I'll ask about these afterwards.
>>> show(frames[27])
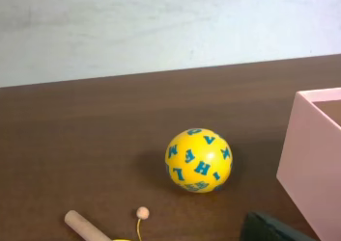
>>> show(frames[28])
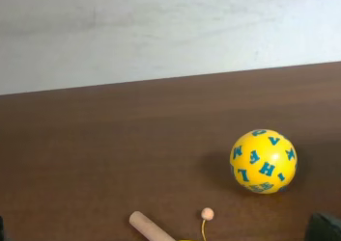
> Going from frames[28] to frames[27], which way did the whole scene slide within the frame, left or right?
left
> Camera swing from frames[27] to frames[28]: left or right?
left
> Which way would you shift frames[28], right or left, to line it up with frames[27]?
left
